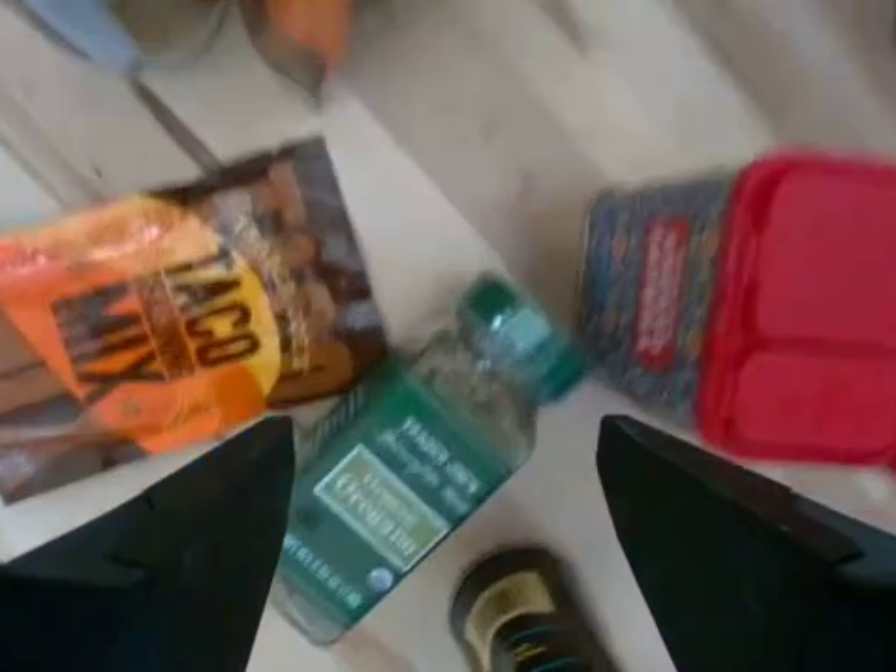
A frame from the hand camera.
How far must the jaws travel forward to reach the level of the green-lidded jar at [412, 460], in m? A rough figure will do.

approx. 0.04 metres

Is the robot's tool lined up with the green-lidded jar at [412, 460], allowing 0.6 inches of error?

nope

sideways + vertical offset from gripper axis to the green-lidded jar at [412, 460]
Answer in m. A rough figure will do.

left by 0.01 metres; down by 0.03 metres

